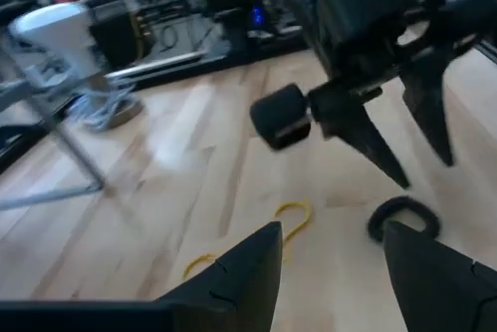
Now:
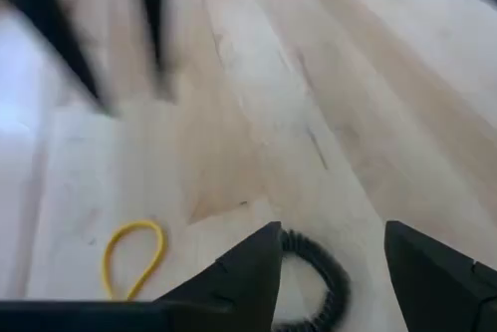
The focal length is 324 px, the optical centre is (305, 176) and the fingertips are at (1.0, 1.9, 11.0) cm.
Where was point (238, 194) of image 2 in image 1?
[358, 198]
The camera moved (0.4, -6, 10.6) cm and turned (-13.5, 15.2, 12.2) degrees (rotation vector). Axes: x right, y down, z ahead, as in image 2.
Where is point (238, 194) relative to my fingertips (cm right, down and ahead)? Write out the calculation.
Same point in image 1: (358, 198)
Lens distortion: small
Corrected for the turn = (358, 198) rotated by (13.5, -15.2, -12.2) degrees = (267, 119)
Parallax in y = 119 - 194 = -75 px
Pixels from centre = 119 - 176 = -57 px
Depth = (focal length × move down - pixels from centre × move ahead) / parallax = (324 × (-6) - (-57) × 10.6) / (-75) = (-1944 - (-604.2)) / (-75) = -1339.8 / (-75) = 17.9 cm
Right of the camera = (x - centre x) × depth / focal length = (238 - 305) × 17.9 / 324 = -3.7 cm
Down from the camera = (y - centre y) × depth / focal length = (194 - 176) × 17.9 / 324 = 1.0 cm
Offset = (right, down, depth) - fingertips = (-3.7, 1.0, 17.9) - (1.0, 1.9, 11.0) = (-4.7, -0.9, 6.9) cm
Would the fingertips close on that exact spot? no
